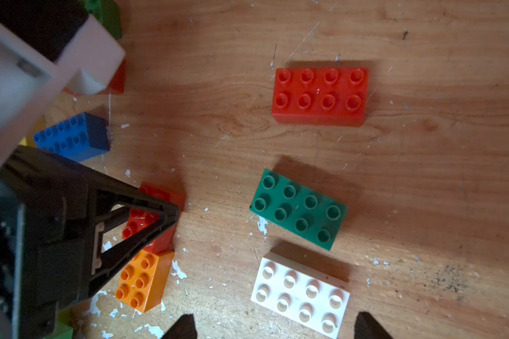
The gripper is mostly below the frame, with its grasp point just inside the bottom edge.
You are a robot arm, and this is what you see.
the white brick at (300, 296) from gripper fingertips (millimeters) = 65
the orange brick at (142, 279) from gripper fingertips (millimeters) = 149
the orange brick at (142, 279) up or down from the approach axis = down
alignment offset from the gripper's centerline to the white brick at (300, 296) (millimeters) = right 16, then down 39
